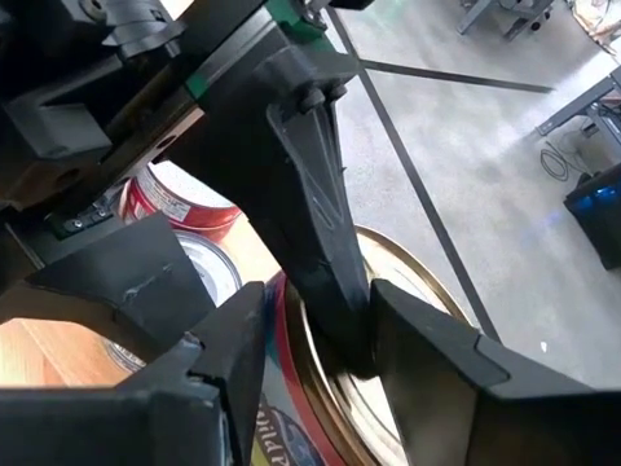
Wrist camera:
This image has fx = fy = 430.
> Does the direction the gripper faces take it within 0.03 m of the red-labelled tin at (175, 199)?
nope
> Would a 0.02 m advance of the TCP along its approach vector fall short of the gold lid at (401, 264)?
yep
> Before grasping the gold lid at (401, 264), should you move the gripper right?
yep
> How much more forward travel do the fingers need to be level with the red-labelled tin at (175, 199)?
16.6 cm
